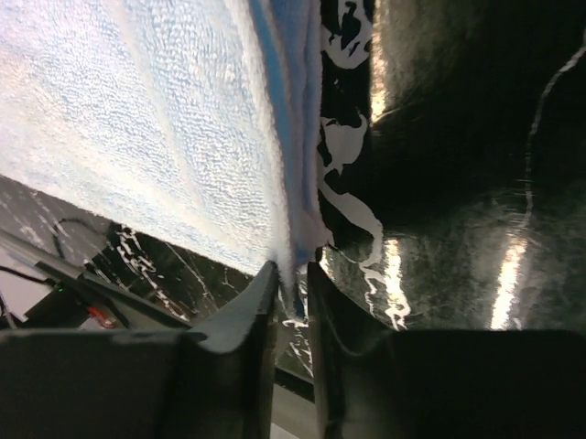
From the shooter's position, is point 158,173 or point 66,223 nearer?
point 158,173

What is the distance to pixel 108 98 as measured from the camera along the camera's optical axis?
0.472ft

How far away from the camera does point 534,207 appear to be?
92 millimetres

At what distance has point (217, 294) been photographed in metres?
0.249

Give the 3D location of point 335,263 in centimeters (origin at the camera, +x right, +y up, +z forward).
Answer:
(1.7, -1.7, 15.3)

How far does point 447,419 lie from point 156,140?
0.144 meters

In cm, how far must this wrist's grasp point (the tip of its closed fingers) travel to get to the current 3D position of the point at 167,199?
7.1

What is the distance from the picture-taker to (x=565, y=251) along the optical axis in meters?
0.096

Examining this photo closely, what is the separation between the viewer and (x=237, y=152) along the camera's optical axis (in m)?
0.122

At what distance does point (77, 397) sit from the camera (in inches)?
1.20

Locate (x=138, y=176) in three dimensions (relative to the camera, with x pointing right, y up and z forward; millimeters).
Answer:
(-76, 23, 172)

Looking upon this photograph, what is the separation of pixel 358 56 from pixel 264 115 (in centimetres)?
3.0

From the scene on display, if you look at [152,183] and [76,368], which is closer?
[76,368]

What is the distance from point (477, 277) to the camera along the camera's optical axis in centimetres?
11.7

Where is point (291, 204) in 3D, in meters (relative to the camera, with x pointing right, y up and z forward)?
(-0.002, 0.006, 0.121)

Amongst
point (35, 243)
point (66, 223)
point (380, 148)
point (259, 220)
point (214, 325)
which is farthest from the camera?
point (35, 243)

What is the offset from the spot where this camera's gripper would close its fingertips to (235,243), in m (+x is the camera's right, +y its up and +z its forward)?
(-0.026, 0.010, 0.012)

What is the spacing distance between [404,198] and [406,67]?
4.0cm

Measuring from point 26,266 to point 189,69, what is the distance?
2.264 ft

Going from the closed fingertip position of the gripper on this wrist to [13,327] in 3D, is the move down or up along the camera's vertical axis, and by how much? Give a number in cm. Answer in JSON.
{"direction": "down", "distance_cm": 11.3}

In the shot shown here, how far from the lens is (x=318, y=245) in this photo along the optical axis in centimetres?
14.2

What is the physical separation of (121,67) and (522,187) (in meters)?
0.135

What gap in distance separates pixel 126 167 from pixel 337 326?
0.451ft

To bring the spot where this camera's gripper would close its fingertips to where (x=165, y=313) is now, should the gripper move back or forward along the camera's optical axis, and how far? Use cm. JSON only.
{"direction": "forward", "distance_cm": 20.9}

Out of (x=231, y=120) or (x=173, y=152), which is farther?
(x=173, y=152)

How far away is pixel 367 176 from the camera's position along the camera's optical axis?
114 millimetres

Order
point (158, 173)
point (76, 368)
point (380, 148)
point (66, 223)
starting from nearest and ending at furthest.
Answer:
1. point (76, 368)
2. point (380, 148)
3. point (158, 173)
4. point (66, 223)
